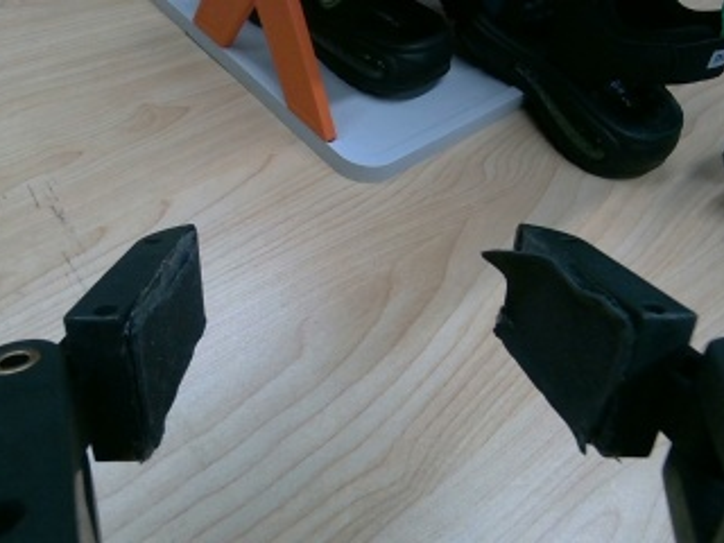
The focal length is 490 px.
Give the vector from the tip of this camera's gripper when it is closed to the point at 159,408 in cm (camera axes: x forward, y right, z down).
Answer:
(-2.8, -3.0, 2.8)

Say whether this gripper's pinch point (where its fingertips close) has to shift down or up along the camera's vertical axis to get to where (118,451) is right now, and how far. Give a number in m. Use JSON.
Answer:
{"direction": "down", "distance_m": 0.033}

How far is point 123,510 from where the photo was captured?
162mm

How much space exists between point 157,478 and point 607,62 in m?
0.307

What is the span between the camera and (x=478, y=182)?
0.945 feet

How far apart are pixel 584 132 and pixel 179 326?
0.281m

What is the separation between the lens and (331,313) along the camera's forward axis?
22.1 centimetres

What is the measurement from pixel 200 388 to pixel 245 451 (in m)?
0.031

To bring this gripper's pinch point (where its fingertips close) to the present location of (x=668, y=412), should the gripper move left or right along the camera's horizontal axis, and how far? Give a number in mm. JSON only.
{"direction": "right", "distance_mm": 51}

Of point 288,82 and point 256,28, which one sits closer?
point 288,82

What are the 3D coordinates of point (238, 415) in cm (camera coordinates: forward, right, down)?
(18.7, -4.8, 5.6)

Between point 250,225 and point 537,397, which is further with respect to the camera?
point 250,225

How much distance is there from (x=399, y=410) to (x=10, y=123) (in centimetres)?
25.9

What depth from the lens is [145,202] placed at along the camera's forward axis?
240 mm

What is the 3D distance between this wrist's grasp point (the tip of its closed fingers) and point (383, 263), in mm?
135

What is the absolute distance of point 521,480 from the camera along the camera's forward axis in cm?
19.2

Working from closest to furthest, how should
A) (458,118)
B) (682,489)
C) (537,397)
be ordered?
(682,489), (537,397), (458,118)

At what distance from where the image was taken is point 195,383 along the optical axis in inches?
7.55

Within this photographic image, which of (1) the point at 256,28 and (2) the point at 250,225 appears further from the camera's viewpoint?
(1) the point at 256,28

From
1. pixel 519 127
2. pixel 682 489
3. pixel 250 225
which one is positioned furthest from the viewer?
pixel 519 127

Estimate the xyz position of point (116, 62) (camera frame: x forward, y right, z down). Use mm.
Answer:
(302, -158, -134)

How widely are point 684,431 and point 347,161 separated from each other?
0.216 meters

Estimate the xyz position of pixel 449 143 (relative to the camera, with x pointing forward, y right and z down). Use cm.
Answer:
(29.9, 5.1, -7.7)

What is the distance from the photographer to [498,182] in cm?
29.1

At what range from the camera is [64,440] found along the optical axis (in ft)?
0.177

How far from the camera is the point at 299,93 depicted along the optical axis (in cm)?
26.4

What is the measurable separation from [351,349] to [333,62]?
190 millimetres
